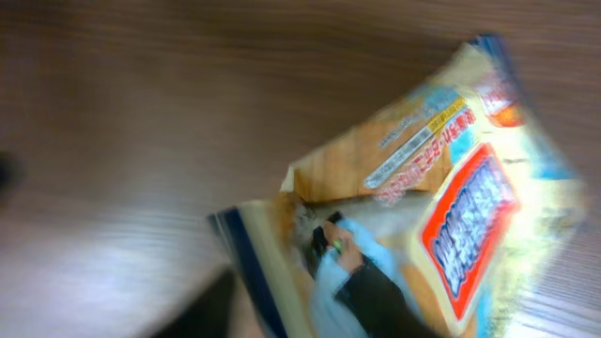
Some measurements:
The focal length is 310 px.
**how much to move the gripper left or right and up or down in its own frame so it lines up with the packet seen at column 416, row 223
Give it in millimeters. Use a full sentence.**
To center the packet seen at column 416, row 223 on the tool axis, the gripper moves 75 mm right and 42 mm down.

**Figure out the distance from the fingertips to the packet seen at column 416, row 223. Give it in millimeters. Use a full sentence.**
The gap between the jaw tips and the packet is about 125 mm.

